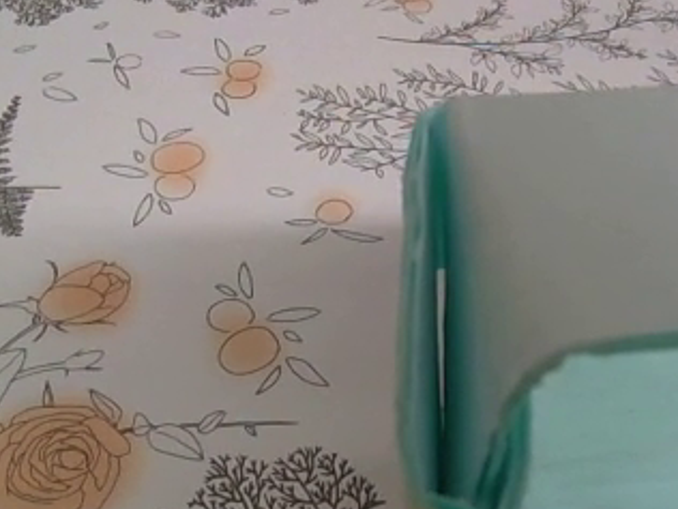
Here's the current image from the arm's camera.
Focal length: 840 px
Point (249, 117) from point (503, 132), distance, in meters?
0.165 m
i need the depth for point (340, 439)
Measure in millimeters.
163 mm
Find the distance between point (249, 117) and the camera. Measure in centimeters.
22.4 cm
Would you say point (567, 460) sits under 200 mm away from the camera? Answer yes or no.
Yes
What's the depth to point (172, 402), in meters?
0.170 m
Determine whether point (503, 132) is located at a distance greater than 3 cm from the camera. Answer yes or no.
Yes
